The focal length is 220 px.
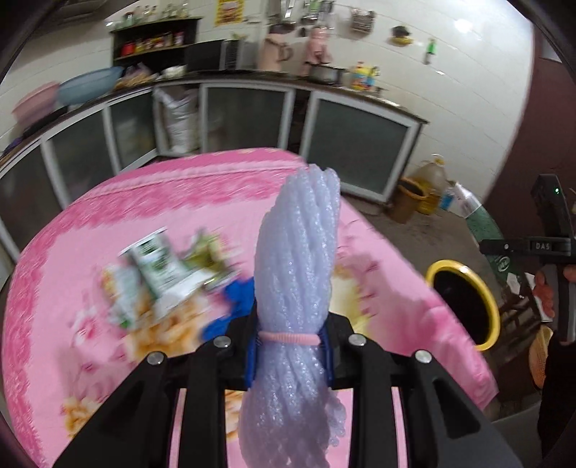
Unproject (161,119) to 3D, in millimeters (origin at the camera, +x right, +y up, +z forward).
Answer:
(-953, 947, 1271)

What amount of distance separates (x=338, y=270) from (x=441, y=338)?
21.4cm

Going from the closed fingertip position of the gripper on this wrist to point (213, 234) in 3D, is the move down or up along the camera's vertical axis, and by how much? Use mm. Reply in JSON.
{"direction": "up", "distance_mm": 53}

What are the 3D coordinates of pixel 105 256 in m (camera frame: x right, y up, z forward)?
(-0.314, -0.019, 0.285)

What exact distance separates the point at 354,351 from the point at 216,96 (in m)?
1.515

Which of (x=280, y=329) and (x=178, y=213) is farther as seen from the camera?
(x=178, y=213)

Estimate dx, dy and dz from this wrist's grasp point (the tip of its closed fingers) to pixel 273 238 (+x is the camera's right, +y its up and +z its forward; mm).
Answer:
(-5, 37, -42)

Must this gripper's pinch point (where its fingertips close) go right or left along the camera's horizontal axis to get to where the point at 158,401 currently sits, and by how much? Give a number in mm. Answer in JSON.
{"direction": "left", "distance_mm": 38}

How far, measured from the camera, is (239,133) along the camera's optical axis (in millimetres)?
1295

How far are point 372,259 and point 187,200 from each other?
0.381 metres

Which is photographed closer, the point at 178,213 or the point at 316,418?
the point at 316,418

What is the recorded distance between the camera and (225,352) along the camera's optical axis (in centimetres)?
7.2

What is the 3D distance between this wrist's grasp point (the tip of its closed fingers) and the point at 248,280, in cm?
17.4

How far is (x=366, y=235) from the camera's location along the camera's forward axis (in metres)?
0.427

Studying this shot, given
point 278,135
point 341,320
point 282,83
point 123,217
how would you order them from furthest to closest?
point 278,135
point 282,83
point 123,217
point 341,320

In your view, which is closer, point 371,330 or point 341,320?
point 341,320

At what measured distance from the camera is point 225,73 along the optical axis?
1.062 metres

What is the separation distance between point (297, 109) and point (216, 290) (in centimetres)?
119.6

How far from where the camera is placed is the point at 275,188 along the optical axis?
49.4 centimetres

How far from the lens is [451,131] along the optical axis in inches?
50.43

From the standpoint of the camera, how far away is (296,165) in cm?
60.2

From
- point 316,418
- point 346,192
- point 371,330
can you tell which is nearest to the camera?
point 316,418

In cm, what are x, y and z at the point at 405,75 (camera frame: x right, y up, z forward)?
(89.3, 128.3, 111.9)

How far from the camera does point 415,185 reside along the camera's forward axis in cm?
139.9

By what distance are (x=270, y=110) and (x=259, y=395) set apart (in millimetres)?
1378

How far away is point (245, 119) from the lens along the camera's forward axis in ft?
4.001

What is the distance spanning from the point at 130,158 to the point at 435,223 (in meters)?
2.458
